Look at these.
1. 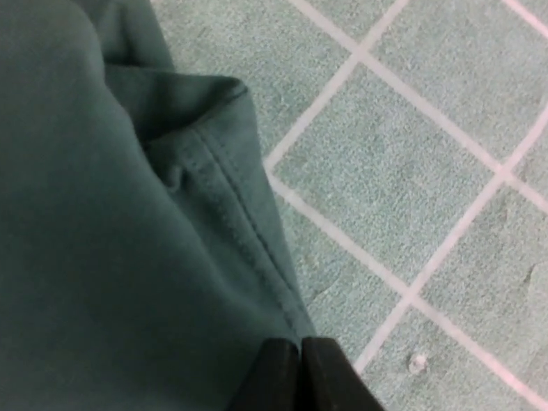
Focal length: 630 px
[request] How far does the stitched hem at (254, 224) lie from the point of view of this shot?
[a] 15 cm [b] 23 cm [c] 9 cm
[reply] a
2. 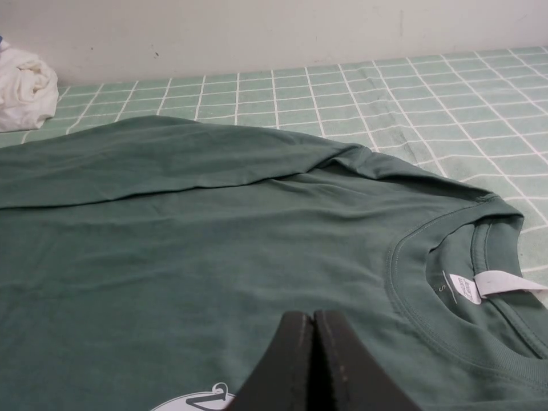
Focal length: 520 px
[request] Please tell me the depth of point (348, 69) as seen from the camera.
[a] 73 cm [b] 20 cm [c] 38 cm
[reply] a
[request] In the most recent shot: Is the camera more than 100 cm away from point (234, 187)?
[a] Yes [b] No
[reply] b
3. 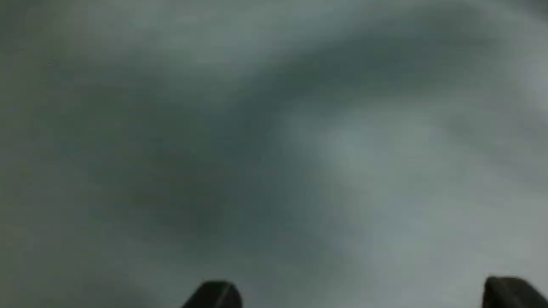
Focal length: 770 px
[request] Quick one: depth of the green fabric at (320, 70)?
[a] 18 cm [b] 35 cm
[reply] a
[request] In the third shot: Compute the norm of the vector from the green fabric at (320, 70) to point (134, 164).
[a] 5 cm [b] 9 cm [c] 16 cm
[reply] a
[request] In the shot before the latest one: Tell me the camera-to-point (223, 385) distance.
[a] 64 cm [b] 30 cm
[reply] b
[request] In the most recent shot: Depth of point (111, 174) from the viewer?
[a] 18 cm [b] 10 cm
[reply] a
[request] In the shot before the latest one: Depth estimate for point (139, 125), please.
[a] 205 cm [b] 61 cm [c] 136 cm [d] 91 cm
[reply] b
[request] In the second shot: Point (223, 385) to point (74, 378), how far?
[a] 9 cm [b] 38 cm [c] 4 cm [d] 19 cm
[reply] a
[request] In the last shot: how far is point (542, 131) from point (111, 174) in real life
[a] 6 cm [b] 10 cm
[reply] b
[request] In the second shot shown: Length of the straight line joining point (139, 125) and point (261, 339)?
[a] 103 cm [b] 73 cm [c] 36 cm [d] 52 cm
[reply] c
